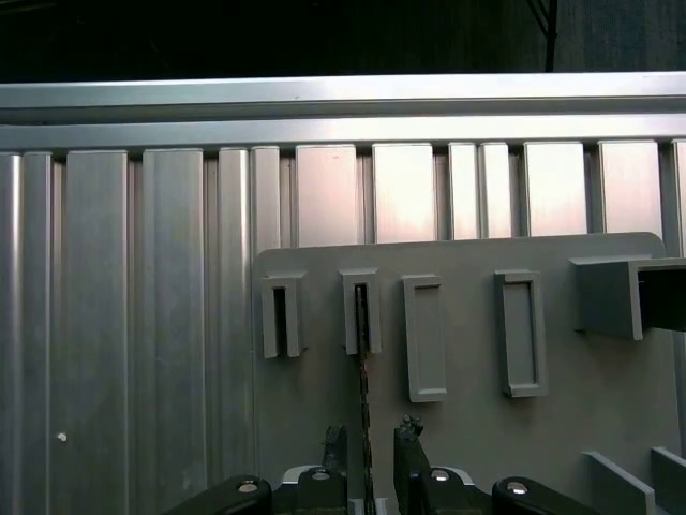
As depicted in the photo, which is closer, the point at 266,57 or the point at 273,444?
the point at 273,444

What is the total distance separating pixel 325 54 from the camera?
1.07 metres

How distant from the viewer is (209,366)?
0.21 metres

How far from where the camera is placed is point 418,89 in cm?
22.0

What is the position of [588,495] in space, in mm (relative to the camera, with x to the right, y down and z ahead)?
(121, 114, 206)

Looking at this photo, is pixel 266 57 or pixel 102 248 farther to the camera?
pixel 266 57

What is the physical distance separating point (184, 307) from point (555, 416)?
0.19 meters

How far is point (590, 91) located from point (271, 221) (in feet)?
0.59

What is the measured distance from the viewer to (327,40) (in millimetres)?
1071

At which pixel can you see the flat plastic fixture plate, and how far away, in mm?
(461, 354), 210 mm

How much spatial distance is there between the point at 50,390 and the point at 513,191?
26.0 centimetres

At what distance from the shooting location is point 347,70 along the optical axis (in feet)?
3.50

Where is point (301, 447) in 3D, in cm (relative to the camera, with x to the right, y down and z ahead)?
(-2.0, 9.1, 20.9)

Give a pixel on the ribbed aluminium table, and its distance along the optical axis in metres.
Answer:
(129,299), 0.216 metres

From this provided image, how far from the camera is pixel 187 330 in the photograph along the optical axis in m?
0.21

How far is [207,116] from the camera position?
22.4 centimetres

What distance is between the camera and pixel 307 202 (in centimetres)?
21.8

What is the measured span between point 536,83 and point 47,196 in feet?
0.86

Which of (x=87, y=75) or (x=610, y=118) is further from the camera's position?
(x=87, y=75)
